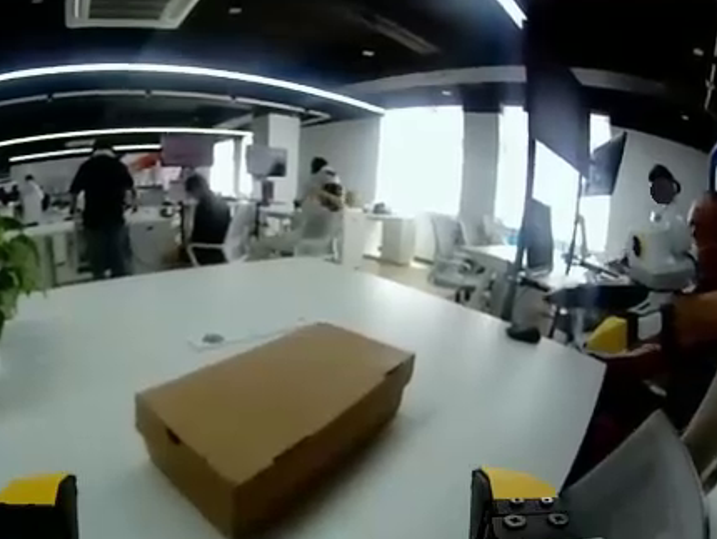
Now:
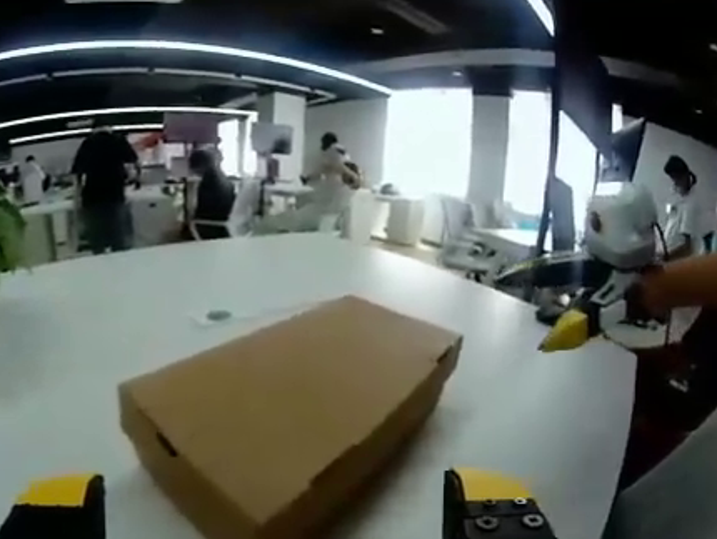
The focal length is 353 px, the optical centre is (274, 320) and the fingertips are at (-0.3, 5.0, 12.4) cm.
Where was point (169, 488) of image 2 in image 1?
[172, 473]
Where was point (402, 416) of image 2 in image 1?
[354, 418]
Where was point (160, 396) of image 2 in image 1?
[168, 402]
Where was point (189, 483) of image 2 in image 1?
[186, 467]
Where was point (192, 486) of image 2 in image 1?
[189, 469]
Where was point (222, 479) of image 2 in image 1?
[211, 458]
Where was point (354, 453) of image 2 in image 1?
[309, 442]
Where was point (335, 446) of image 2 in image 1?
[295, 436]
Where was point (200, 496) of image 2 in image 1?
[195, 477]
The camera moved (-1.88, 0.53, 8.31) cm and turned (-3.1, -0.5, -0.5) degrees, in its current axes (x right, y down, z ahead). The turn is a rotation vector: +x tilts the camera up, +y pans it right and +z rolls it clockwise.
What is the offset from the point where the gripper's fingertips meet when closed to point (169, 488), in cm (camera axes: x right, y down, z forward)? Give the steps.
Match in image 1: (172, 473)
Lens distortion: large, but it has little effect on this depth
Without the rotation = (172, 473) rotated by (3.1, 0.5, 0.5) degrees = (176, 450)
Shift in y = 450 − 488 = -38 px
Pixels from centre = 450 − 320 = 130 px
Depth = (focal length × move down − pixels from centre × move ahead) ÷ shift = (353 × 0.53 − 130 × 8.31) ÷ (-38) = (187.09 − 1080.3) ÷ (-38) = -893.21 ÷ (-38) = 23.5 cm
Right of the camera ≈ -7.9 cm
Down from the camera ≈ 12.5 cm
From the fingertips = (right, down, depth) − fingertips = (-7.9, 12.5, 23.5) − (-0.3, 5.0, 12.4) = (-7.6, 7.5, 11.1) cm
Between the fingers? no
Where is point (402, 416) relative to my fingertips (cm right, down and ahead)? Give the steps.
Match in image 1: (354, 418)
Lens distortion: too large to triangulate
Depth by eye ≈ 25.8 cm
Right of the camera ≈ 10.1 cm
Down from the camera ≈ 7.5 cm
From the fingertips = (right, down, depth) − fingertips = (10.1, 7.5, 25.8) − (-0.3, 5.0, 12.4) = (10.4, 2.5, 13.4) cm
Between the fingers? no
